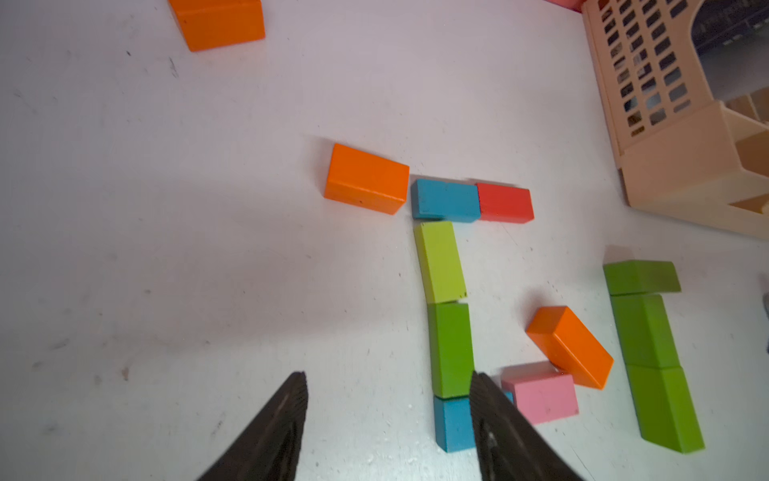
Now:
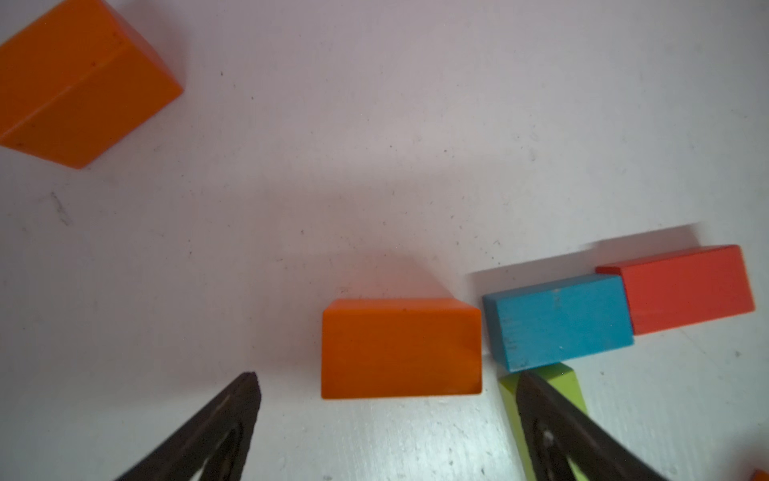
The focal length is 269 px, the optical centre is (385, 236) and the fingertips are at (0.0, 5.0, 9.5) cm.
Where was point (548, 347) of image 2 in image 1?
[440, 205]
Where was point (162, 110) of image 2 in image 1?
[250, 42]
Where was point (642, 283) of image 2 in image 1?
[485, 191]
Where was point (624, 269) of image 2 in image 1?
[478, 184]
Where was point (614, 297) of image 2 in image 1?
[472, 193]
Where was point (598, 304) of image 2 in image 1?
[465, 194]
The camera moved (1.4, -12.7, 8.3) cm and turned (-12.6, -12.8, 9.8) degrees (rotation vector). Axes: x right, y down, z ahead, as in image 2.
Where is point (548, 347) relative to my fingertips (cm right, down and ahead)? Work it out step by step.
Same point in image 1: (440, 205)
Lens distortion: small
With the camera's turn undone = (440, 205) rotated by (12.6, 12.8, -9.8) degrees = (499, 122)
Disparity in y = 122 - 347 = -225 px
Pixels from centre = 122 - 236 = -114 px
Depth = (focal length × move down - pixels from centre × move ahead) / disparity = (269 × (-12.7) - (-114) × 8.3) / (-225) = (-3416.3 - (-946.2)) / (-225) = -2470.1 / (-225) = 11.0 cm
Right of the camera ≈ 6.6 cm
Down from the camera ≈ 4.3 cm
Offset = (right, down, depth) - fingertips = (6.6, 4.3, 11.0) - (0.0, 5.0, 9.5) = (6.6, -0.7, 1.5) cm
Between the fingers? no
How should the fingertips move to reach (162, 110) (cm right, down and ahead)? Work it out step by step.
Same point in image 1: (250, 42)
Lens distortion: small, but non-square pixels can throw off triangulation
Depth by eye ≈ 13.1 cm
Right of the camera ≈ -10.9 cm
Down from the camera ≈ -5.7 cm
Offset = (right, down, depth) - fingertips = (-10.9, -5.7, 13.1) - (0.0, 5.0, 9.5) = (-10.9, -10.7, 3.6) cm
Between the fingers? no
